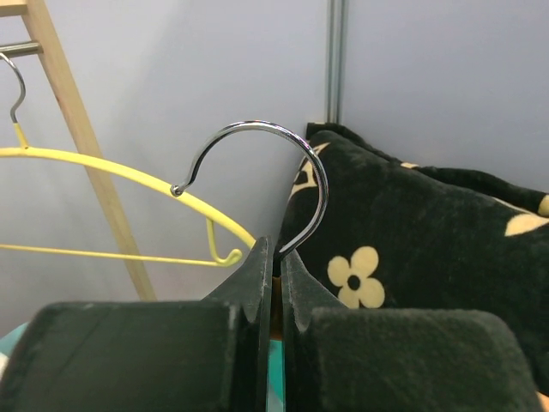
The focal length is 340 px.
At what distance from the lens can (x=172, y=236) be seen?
648 mm

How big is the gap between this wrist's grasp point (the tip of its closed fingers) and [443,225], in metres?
0.40

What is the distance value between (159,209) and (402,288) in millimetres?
429

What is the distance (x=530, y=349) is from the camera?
375mm

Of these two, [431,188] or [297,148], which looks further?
[297,148]

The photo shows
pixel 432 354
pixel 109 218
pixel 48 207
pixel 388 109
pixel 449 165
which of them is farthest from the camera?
pixel 388 109

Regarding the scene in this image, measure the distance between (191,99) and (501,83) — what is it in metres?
0.50

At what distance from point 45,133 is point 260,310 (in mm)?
502

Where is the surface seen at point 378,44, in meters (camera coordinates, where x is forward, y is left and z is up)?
(0.638, -0.190, 0.316)

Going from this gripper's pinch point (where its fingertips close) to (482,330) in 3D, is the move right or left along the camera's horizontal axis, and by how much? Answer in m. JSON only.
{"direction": "right", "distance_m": 0.021}

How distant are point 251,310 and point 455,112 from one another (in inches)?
24.69

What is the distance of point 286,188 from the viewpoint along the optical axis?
2.634 ft

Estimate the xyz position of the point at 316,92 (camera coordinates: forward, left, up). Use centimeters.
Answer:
(73.7, -8.2, 25.7)

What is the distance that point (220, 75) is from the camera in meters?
0.58

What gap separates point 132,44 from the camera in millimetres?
479

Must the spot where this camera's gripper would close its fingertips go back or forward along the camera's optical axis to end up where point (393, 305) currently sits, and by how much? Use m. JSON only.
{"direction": "forward", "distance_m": 0.336}

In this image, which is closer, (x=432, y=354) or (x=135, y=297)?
(x=432, y=354)

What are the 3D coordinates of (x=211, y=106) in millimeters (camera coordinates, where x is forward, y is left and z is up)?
(595, 122, 182)

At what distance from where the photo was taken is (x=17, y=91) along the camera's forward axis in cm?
41.4

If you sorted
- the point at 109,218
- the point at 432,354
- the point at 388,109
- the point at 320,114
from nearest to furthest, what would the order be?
1. the point at 432,354
2. the point at 109,218
3. the point at 388,109
4. the point at 320,114

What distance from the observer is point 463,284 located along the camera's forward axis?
1.403 feet

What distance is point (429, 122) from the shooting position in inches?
24.58

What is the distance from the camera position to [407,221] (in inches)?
19.60

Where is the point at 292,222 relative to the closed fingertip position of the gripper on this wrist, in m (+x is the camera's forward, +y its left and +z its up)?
(0.501, -0.024, -0.008)

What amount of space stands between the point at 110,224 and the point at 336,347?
0.40 metres

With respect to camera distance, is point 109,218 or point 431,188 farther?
point 431,188

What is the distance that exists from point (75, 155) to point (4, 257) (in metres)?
0.32
